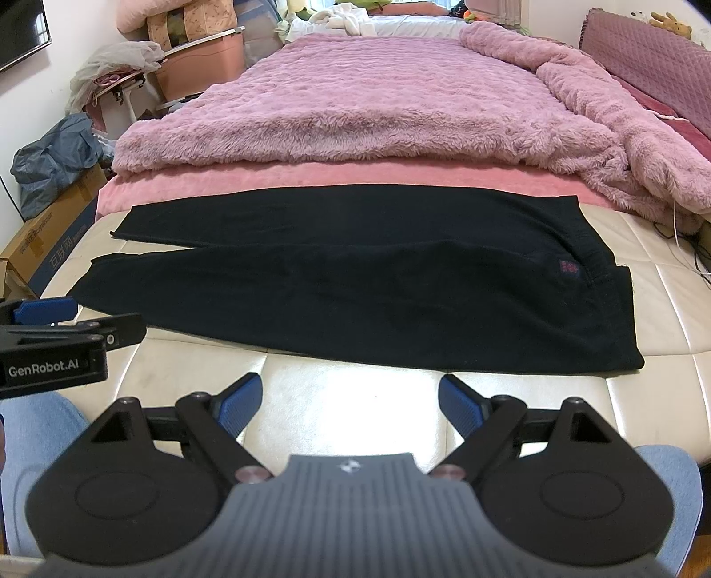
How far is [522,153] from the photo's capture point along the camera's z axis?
544 millimetres

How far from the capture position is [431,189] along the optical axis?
52.1 centimetres

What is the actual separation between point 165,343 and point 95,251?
379 millimetres

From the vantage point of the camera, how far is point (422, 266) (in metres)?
0.384

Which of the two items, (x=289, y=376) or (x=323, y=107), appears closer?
(x=289, y=376)

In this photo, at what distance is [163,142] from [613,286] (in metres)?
0.876

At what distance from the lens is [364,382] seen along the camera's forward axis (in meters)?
0.331

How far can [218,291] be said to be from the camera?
1.355 feet

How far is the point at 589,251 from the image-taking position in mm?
391

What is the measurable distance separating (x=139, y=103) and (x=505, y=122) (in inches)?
75.09

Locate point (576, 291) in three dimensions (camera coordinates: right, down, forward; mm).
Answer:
(276, -8, 358)

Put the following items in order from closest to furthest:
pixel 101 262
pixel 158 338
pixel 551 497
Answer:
1. pixel 551 497
2. pixel 158 338
3. pixel 101 262

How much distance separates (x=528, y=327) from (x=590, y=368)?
3.64 inches

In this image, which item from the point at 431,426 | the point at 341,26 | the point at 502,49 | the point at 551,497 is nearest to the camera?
the point at 551,497

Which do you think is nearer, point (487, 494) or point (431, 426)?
point (487, 494)

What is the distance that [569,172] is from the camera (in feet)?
1.774

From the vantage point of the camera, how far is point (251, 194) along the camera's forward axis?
0.563 meters

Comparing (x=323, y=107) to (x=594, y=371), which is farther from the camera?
(x=323, y=107)

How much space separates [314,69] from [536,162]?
36.98 inches

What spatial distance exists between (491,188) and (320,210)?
0.310m

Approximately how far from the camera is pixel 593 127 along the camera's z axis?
0.481 meters

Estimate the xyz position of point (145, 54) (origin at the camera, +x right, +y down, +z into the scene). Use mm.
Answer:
(-1055, -1191, 1015)

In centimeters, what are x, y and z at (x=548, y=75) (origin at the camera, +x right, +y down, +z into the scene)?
(69.3, -81.8, 86.2)
